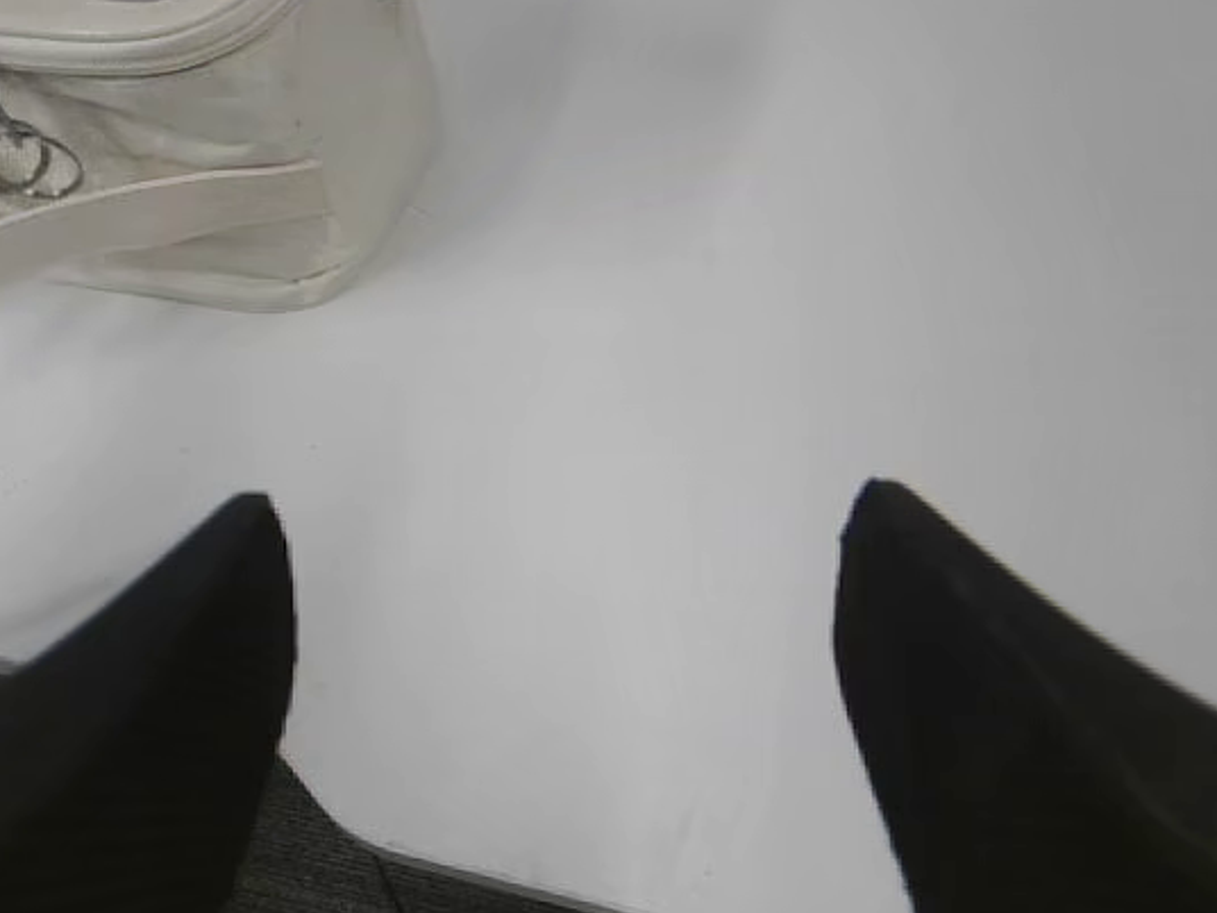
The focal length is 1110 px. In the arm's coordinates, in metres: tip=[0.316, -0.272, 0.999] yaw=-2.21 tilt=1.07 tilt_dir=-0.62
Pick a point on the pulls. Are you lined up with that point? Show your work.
Pulls: pixel (7, 151)
Where the gripper would land if lowered straight down: below the image
Error right in the image ≈ -0.177 m
Error up in the image ≈ 0.213 m
Image right, in the arm's axes = (cos(yaw), sin(yaw)) = (cos(-2.21), sin(-2.21)) = (-0.597, -0.803)
Image up, in the arm's axes = (-sin(yaw), cos(yaw)) = (0.803, -0.597)
Move = error right · image right + error up · image up = -0.177 · (-0.597, -0.803) + 0.213 · (0.803, -0.597) = (0.277, 0.015) m
Target = tip + move = (0.316, -0.272) + (0.277, 0.015) = (0.593, -0.257) m
Length of the move = √(0.277² + 0.015²) = 0.277 m
Lined up (within 0.02 m)? 0.277 ≥ 0.02, so no
